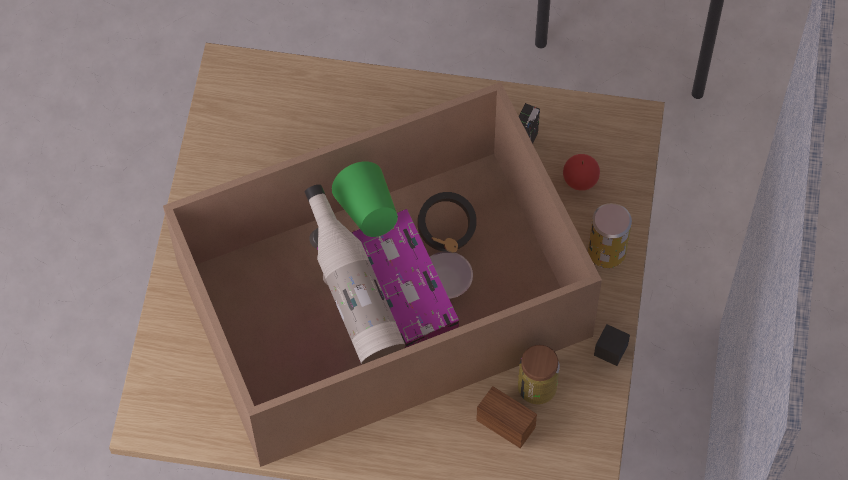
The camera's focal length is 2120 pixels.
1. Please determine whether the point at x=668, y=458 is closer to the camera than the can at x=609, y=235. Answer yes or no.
no
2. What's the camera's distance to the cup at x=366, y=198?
roughly 11.3 feet
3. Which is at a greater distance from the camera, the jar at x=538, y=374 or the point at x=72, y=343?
the point at x=72, y=343
